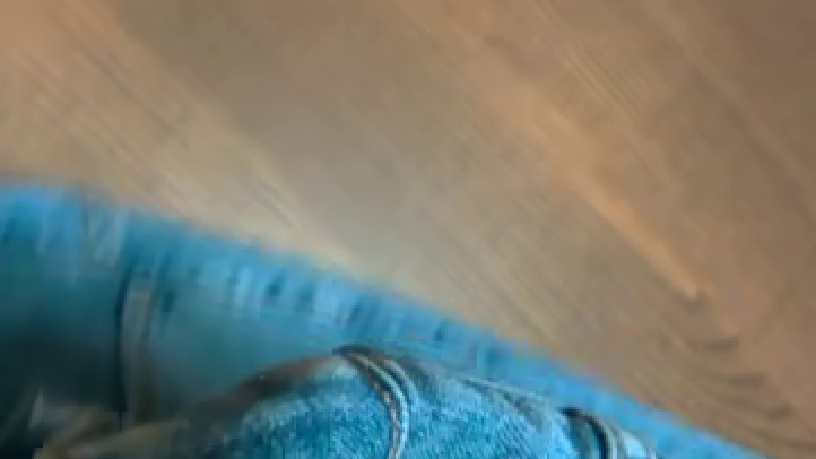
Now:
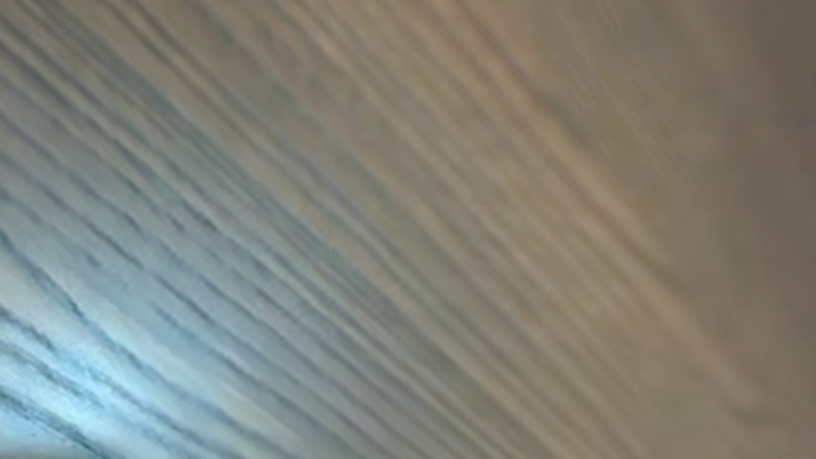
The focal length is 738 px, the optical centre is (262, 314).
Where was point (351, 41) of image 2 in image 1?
out of view
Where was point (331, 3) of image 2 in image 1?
out of view
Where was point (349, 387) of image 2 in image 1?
[331, 177]
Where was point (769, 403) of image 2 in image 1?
[721, 304]
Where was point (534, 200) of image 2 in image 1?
[480, 103]
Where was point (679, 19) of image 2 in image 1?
[637, 4]
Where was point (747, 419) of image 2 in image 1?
[690, 306]
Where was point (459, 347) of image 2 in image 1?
[410, 176]
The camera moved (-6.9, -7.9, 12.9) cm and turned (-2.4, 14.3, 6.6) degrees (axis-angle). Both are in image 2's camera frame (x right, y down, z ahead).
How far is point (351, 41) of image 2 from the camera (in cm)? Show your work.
Same point in image 1: out of view, so can't triangulate
Depth by eye ~ 15.2 cm
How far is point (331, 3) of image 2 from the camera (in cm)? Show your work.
Same point in image 1: out of view, so can't triangulate
Depth by eye ~ 14.9 cm
